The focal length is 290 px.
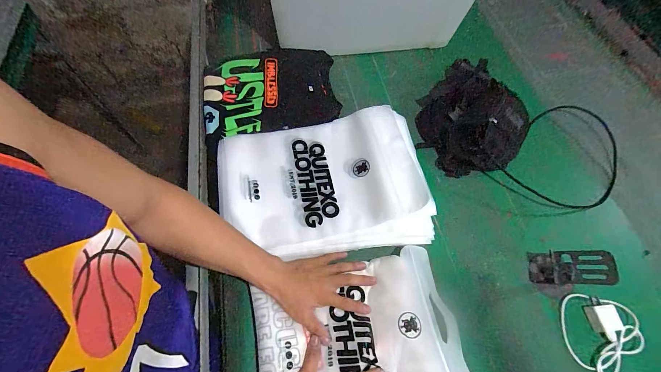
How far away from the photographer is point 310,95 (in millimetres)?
687

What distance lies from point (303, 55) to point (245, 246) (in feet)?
1.759

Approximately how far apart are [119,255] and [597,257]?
0.678 metres

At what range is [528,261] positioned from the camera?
56.9 cm

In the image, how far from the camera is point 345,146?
2.002ft

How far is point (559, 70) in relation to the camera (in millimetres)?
1016

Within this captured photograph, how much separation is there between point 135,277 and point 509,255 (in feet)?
2.063

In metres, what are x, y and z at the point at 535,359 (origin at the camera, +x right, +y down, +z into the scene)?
(0.355, 0.299, 0.495)

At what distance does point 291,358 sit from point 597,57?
128.0cm

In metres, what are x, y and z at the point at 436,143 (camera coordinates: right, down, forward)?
(0.251, -0.100, 0.675)

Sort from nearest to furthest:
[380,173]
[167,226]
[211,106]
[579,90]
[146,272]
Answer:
1. [146,272]
2. [167,226]
3. [380,173]
4. [211,106]
5. [579,90]

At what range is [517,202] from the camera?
62.4 centimetres

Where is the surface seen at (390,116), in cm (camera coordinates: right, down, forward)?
(12.9, -14.9, 61.0)

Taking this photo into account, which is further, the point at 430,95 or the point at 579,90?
the point at 579,90

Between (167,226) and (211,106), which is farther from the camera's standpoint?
(211,106)

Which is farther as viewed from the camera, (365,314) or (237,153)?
(237,153)

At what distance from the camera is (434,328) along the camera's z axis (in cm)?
45.2

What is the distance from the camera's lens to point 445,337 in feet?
1.487

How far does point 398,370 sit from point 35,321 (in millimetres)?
439

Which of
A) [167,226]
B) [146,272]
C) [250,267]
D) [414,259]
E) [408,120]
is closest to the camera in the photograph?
[146,272]

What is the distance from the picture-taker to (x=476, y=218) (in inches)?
24.17

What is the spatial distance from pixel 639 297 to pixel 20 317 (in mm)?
873

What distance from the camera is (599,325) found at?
0.502m
